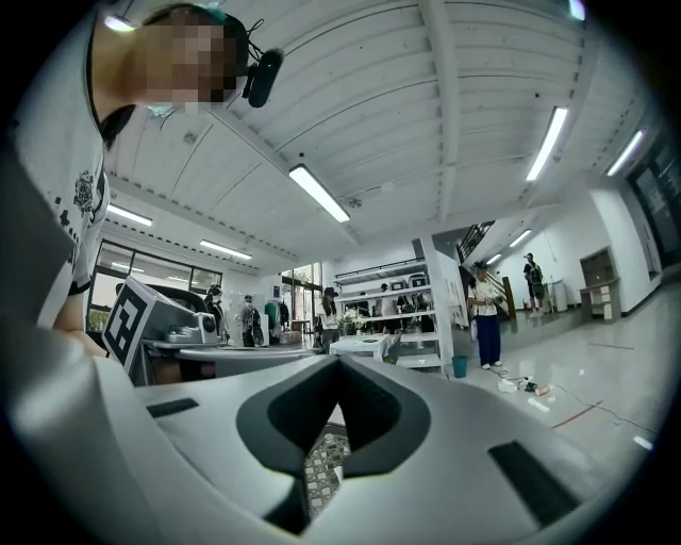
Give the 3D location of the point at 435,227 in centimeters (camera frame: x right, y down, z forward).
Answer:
(180.8, -84.5, 275.6)

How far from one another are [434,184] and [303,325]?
4.985m

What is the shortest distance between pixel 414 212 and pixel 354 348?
242.7 cm

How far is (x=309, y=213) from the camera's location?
2469 millimetres

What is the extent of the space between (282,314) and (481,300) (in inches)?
194.60

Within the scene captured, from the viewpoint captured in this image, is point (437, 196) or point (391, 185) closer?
point (391, 185)

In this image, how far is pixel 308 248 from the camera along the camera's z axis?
3.684 m

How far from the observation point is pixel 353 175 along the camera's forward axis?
181.3 cm

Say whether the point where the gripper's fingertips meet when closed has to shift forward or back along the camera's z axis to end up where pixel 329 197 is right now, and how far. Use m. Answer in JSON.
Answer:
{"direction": "forward", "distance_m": 1.603}

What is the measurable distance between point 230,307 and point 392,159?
14.989 feet

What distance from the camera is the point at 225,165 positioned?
4.533ft

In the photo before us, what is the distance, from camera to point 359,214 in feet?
8.605

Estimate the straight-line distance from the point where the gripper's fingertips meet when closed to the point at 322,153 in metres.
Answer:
1.907

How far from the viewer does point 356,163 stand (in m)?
1.645

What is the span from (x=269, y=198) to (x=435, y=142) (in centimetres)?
218.1

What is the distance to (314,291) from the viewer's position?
5382 mm

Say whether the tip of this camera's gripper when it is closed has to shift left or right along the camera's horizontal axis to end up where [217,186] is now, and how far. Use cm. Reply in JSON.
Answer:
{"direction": "left", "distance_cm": 157.9}

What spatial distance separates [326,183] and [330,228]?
1.084 metres

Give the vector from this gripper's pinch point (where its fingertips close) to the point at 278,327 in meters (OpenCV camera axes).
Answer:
(-1.881, 1.632, 4.431)

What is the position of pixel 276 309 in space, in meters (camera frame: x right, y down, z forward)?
(-1.974, 1.152, 4.652)

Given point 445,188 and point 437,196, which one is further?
point 437,196

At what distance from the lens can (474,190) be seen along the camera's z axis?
198.4 centimetres

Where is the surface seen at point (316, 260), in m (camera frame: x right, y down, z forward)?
(-0.590, -0.273, 3.866)

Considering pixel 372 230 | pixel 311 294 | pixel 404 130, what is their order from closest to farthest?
pixel 404 130 < pixel 372 230 < pixel 311 294

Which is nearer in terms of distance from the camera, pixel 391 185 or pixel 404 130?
pixel 404 130

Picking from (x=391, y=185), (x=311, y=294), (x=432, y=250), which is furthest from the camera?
(x=311, y=294)

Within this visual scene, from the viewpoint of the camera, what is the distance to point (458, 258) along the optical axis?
5241 mm
